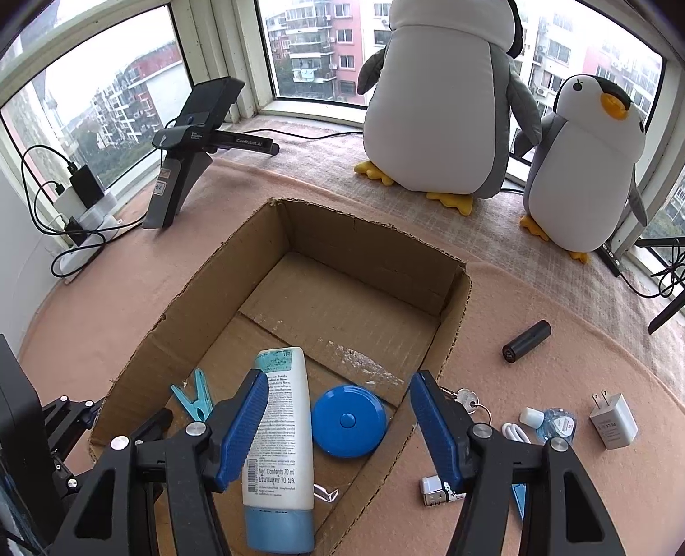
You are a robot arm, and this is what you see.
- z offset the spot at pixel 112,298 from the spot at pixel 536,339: 6.8cm
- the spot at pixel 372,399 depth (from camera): 16.7cm
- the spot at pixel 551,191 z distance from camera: 22.2cm
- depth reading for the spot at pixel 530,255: 25.3cm
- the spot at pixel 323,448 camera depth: 15.3cm
